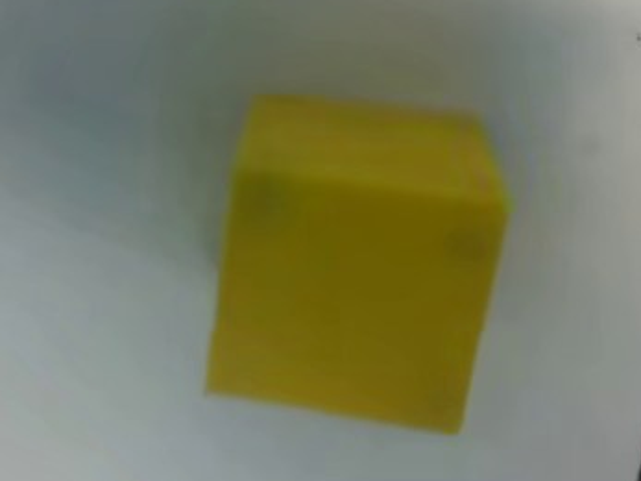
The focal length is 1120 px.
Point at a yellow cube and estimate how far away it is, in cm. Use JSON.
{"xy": [368, 209], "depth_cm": 16.5}
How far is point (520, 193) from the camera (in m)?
0.199
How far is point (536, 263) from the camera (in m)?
0.204
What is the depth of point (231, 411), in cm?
22.7
